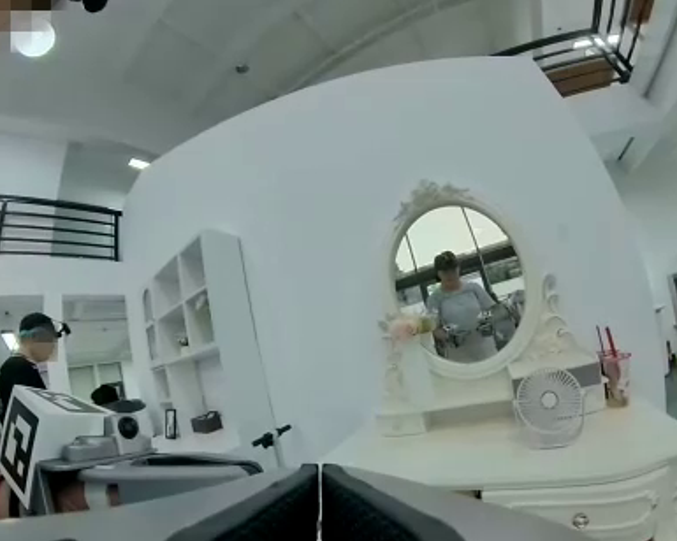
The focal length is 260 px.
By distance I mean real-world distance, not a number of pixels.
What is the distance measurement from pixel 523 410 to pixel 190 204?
2271 mm

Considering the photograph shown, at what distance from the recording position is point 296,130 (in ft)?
4.683

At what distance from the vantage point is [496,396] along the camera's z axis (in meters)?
0.690

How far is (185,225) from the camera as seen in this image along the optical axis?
6.256 ft

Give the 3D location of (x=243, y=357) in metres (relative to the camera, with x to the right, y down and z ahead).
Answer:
(-0.483, 0.429, 1.234)

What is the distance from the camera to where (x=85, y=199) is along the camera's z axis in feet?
9.332

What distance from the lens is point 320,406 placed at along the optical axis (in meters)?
1.087

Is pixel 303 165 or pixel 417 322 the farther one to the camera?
pixel 303 165

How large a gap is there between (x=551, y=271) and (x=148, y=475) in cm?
102.3

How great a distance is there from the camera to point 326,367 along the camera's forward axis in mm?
1111

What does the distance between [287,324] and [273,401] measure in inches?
16.75

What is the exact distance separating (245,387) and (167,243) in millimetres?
1563

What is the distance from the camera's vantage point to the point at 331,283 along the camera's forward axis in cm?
116.3

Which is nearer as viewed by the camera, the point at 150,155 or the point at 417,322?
the point at 417,322

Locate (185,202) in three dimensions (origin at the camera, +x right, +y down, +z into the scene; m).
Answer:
(-1.197, -0.586, 1.962)

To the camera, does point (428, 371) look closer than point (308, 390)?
Yes

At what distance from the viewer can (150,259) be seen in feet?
7.270

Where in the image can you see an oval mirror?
[456,285]

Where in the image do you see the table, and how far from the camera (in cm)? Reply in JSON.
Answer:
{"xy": [528, 457], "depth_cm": 42.8}
